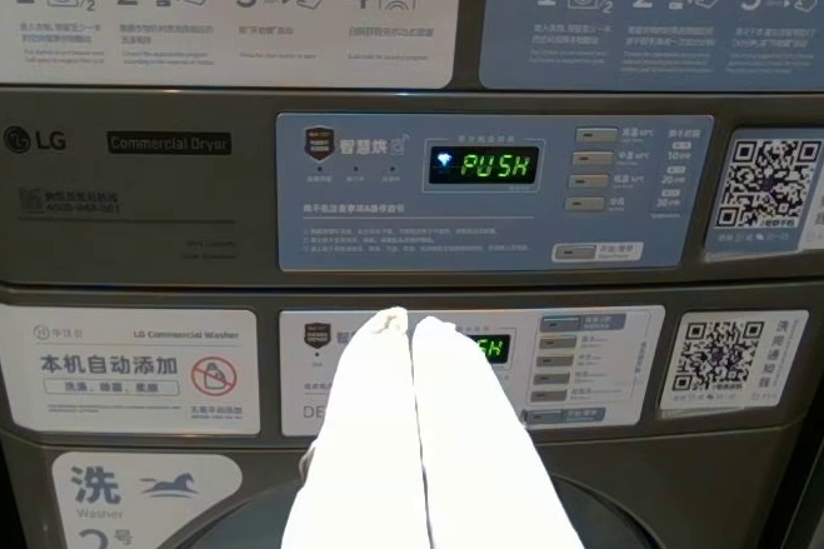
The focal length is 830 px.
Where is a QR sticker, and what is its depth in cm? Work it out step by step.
Location: (769, 178)
Edge pixels: (770, 139), (770, 228)
Size in the image = 228 - 139 = 89 px
Actual size ≈ 6.1 cm
Depth = focal length × actual size / size in the image = 830 × 6.1 / 89 = 56.9 cm
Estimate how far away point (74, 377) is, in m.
0.60
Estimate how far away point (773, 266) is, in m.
0.59
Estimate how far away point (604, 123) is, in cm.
52.0
